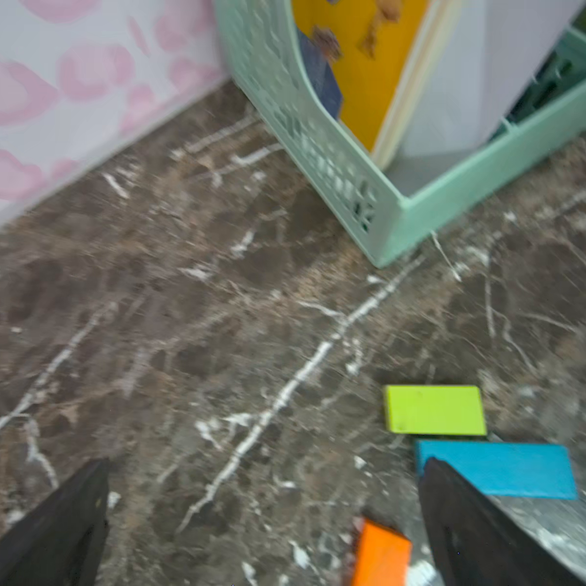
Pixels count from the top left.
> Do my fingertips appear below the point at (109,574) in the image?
No.
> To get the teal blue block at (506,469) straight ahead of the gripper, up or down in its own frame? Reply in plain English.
Move the gripper down.
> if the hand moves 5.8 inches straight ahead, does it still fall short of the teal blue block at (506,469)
No.
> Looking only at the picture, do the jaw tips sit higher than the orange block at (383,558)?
Yes.
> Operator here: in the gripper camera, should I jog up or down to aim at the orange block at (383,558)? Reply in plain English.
Looks like down.
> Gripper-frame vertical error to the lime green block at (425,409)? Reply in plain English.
Move 3.3 inches down.
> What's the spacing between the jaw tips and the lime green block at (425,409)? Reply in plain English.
Close to 7.0 inches.
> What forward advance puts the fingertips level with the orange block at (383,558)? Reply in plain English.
About 2.1 inches, forward only.
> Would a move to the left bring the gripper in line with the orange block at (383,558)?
No.
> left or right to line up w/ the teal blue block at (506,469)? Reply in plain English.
Right, no doubt.
